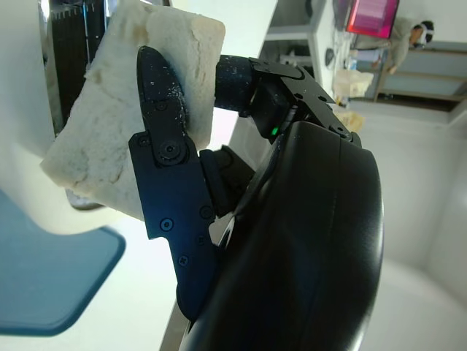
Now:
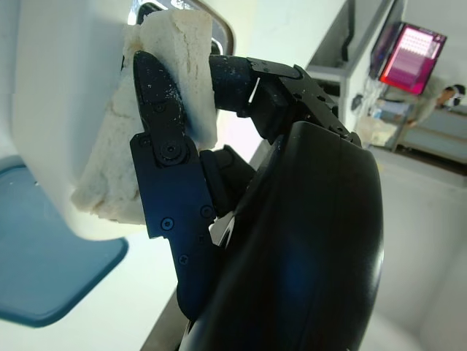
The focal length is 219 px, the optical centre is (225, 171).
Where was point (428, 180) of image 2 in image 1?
[413, 123]
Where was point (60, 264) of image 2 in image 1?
[58, 271]
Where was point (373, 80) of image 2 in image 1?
[340, 31]
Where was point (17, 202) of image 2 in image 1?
out of view
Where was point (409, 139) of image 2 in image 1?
[389, 85]
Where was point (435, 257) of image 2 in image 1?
[431, 194]
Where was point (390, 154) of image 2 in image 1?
[373, 104]
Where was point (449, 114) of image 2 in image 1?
[424, 53]
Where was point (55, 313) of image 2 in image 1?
[66, 319]
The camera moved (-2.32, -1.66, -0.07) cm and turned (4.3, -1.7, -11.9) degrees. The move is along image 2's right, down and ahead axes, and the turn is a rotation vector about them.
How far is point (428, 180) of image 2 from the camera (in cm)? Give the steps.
In image 1: (413, 123)
Lens distortion: small
Corrected for the turn = (413, 123) rotated by (-4.3, 1.7, 11.9) degrees = (428, 180)
Parallax in x = 428 − 428 = 0 px, too small to triangulate
Depth by eye ≈ 416.2 cm
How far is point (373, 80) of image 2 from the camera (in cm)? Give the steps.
In image 1: (340, 31)
Lens distortion: small
Corrected for the turn = (340, 31) rotated by (-4.3, 1.7, 11.9) degrees = (368, 77)
Parallax in x = 368 − 373 = -5 px, too small to triangulate
Depth by eye ≈ 122.1 cm
